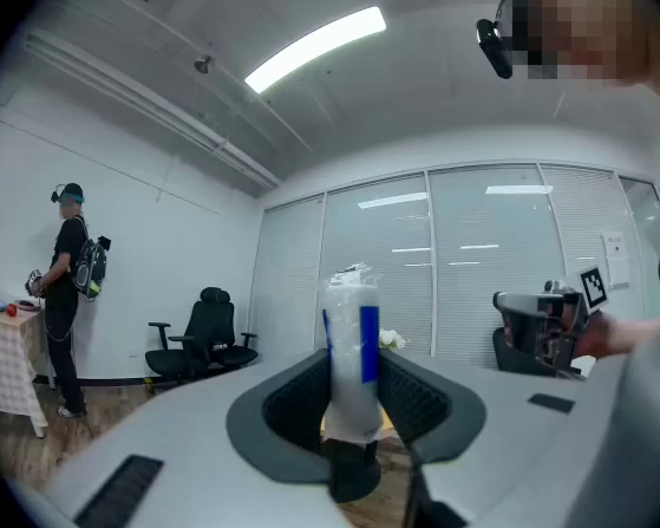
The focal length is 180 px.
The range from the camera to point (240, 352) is 192 cm.
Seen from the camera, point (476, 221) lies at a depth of 114 cm.
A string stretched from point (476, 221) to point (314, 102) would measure 244 cm.
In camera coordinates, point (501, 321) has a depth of 93 cm.
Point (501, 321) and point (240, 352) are 260 cm apart.
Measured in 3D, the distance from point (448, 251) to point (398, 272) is 44 cm.
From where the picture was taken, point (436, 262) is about 125 cm away.
